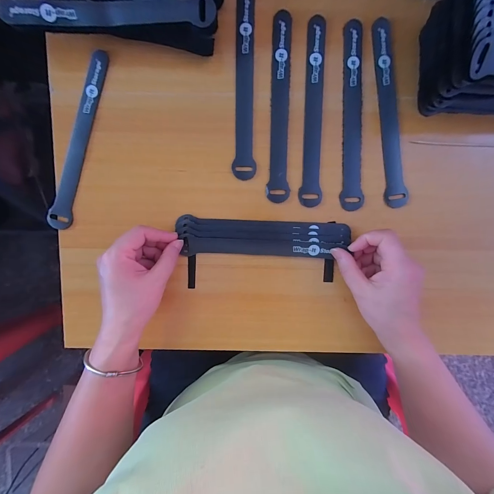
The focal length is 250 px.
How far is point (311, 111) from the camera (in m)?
0.29
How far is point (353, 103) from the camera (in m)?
0.29
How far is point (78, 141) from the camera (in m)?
0.29
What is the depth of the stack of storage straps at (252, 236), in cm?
29.6
